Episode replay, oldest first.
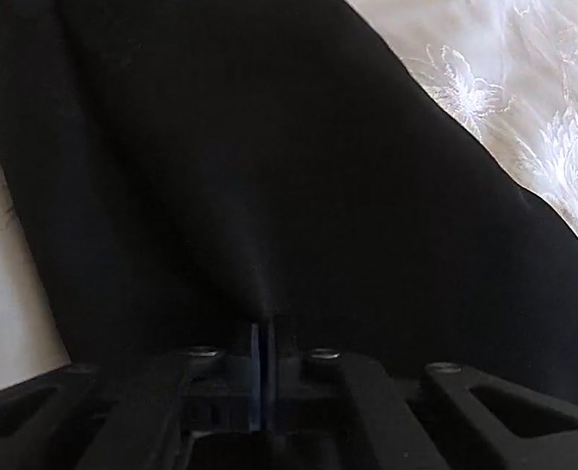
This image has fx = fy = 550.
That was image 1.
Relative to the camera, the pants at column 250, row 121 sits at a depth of 16.7 cm.
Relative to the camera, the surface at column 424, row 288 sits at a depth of 15.8 cm.
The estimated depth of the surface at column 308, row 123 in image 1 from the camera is 17.0 cm.
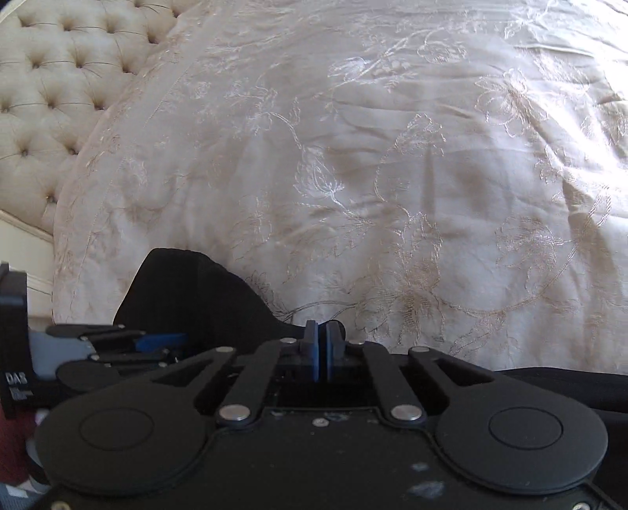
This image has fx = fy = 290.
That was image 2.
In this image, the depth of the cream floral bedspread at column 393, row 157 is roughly 22.0 cm.
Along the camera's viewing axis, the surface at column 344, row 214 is 22.7 cm out.
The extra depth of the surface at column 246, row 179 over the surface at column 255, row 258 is 4.3 cm.
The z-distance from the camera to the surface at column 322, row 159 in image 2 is 25.5 cm.
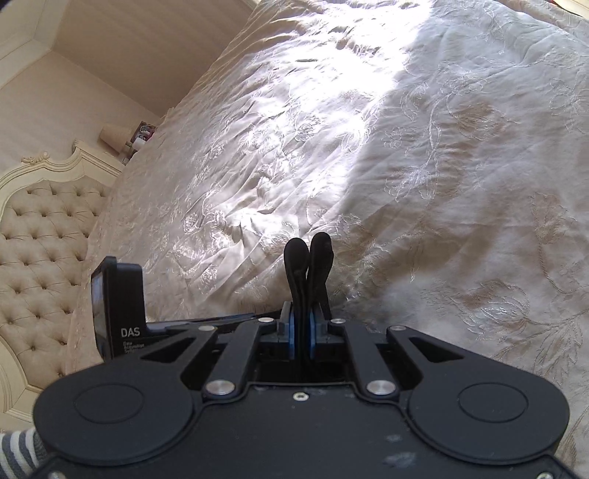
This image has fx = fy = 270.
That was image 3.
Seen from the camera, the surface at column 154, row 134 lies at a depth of 134.6 cm.
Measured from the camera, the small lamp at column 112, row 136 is 161.8 cm away.
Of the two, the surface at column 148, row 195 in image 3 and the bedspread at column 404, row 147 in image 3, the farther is the surface at column 148, row 195 in image 3.
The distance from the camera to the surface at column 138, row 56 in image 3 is 164.3 cm.
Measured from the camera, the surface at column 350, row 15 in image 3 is 53.3 cm away.
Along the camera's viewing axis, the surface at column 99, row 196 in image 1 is 15.3 cm out.
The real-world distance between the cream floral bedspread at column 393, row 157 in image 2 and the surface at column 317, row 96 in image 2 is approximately 13.4 cm.
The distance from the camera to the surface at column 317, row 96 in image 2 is 28.8 cm.
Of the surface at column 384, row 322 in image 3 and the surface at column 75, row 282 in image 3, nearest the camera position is the surface at column 384, row 322 in image 3.
